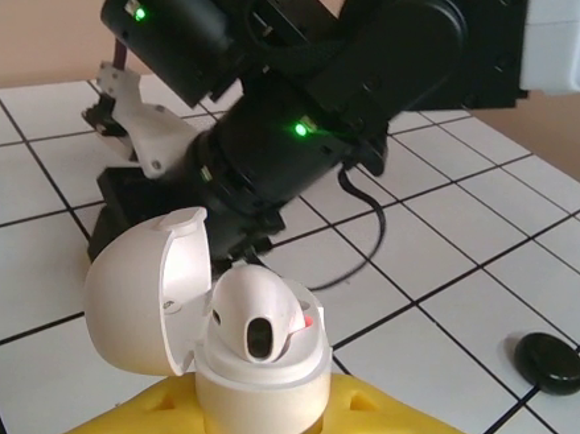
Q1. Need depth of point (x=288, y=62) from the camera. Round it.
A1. The camera is 21 centimetres from point (x=288, y=62).

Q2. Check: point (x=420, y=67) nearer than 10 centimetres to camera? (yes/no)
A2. no

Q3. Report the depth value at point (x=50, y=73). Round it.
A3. Roughly 53 centimetres.

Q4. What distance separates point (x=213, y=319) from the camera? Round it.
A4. About 8 centimetres.

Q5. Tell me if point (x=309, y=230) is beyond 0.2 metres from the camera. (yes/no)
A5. yes

